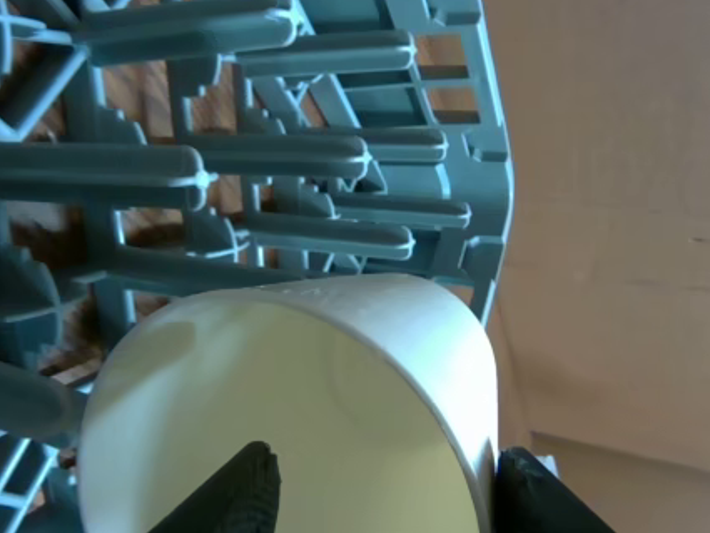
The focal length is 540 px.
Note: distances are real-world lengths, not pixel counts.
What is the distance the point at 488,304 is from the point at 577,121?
0.805 feet

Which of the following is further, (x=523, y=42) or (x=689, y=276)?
(x=689, y=276)

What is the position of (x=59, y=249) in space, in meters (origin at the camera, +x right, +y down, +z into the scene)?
(-0.098, -0.005, 0.185)

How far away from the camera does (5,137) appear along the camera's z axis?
0.154m

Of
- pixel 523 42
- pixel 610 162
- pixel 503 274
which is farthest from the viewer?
pixel 503 274

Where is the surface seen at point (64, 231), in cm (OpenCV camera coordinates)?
(-9.7, -1.2, 18.6)

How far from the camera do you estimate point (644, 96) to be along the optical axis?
1.381 feet

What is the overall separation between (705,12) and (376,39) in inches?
11.21

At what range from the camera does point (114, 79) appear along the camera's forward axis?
196 mm

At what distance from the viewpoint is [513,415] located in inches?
39.09

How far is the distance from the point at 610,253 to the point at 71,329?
0.558 m

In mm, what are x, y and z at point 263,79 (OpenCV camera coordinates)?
(-42, -87, 257)

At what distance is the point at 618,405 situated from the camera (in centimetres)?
94.7

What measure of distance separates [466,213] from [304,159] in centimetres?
12.2

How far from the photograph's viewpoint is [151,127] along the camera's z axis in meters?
0.215

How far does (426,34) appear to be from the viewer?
0.262m

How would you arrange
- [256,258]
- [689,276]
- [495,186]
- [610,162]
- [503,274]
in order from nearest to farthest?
[256,258] → [495,186] → [610,162] → [689,276] → [503,274]

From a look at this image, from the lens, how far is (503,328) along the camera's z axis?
2.720 ft

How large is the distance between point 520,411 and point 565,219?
599 millimetres

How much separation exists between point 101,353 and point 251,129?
0.371ft

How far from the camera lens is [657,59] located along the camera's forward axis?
1.292 feet

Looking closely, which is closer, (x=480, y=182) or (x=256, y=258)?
(x=256, y=258)

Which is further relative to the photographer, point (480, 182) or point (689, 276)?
point (689, 276)
